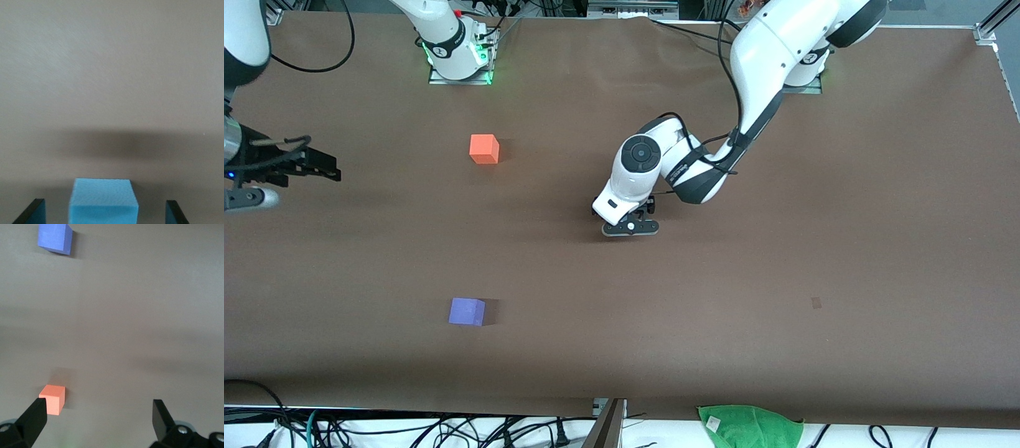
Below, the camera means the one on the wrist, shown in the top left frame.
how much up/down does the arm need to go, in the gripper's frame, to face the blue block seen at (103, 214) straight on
down 5 mm
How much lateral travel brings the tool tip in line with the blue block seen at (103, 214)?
left 2 mm
